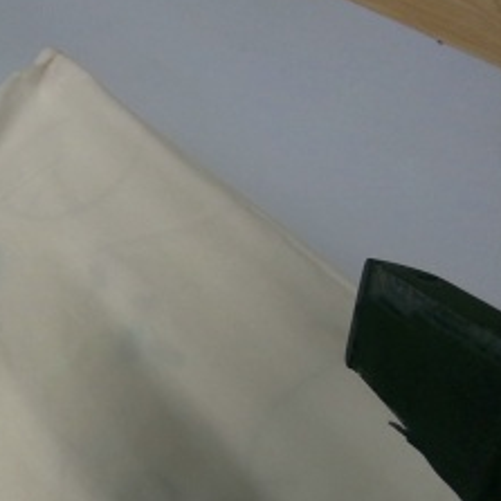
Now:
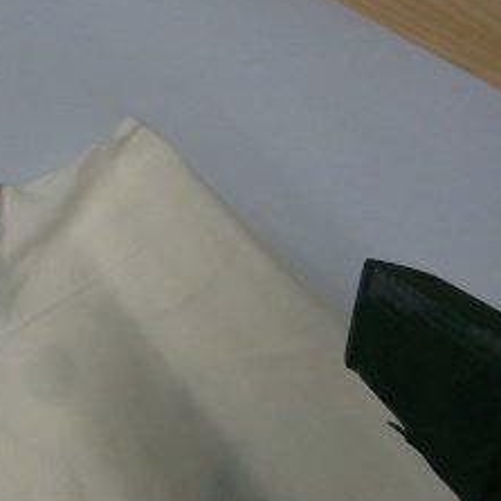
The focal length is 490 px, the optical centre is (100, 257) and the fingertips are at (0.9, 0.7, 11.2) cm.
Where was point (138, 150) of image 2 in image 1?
[58, 77]
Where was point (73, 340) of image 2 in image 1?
[0, 235]
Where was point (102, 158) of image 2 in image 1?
[24, 85]
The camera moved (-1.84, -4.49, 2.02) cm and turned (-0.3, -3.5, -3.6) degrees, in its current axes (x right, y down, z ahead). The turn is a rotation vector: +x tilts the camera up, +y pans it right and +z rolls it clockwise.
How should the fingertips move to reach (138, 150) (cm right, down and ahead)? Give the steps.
In image 1: (58, 77)
Lens distortion: small
Corrected for the turn = (58, 77) rotated by (0.3, 3.5, 3.6) degrees = (99, 73)
Shift in y = 73 - 150 = -77 px
Pixels from centre = 73 - 257 = -184 px
Depth = (focal length * move down - pixels from centre * move ahead) / shift = (490 * (-4.49) - (-184) * 2.02) / (-77) = (-2200.1 - (-371.68)) / (-77) = -1828.42 / (-77) = 23.7 cm
Right of the camera = (x - centre x) * depth / focal length = (138 - 100) * 23.7 / 490 = 1.8 cm
Down from the camera = (y - centre y) * depth / focal length = (150 - 257) * 23.7 / 490 = -5.2 cm
From the fingertips = (right, down, depth) - fingertips = (1.8, -5.2, 23.7) - (0.9, 0.7, 11.2) = (0.9, -5.9, 12.5) cm
Between the fingers? no
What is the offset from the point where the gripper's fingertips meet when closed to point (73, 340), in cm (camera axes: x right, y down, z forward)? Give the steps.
In image 1: (0, 235)
Lens distortion: small
Corrected for the turn = (0, 235) rotated by (0.3, 3.5, 3.6) degrees = (32, 227)
Shift in y = 227 - 340 = -113 px
Pixels from centre = 227 - 257 = -30 px
Depth = (focal length * move down - pixels from centre * move ahead) / shift = (490 * (-4.49) - (-30) * 2.02) / (-113) = (-2200.1 - (-60.6)) / (-113) = -2139.5 / (-113) = 18.9 cm
Right of the camera = (x - centre x) * depth / focal length = (73 - 100) * 18.9 / 490 = -1.0 cm
Down from the camera = (y - centre y) * depth / focal length = (340 - 257) * 18.9 / 490 = 3.2 cm
From the fingertips = (right, down, depth) - fingertips = (-1.0, 3.2, 18.9) - (0.9, 0.7, 11.2) = (-1.9, 2.5, 7.7) cm
Between the fingers? no
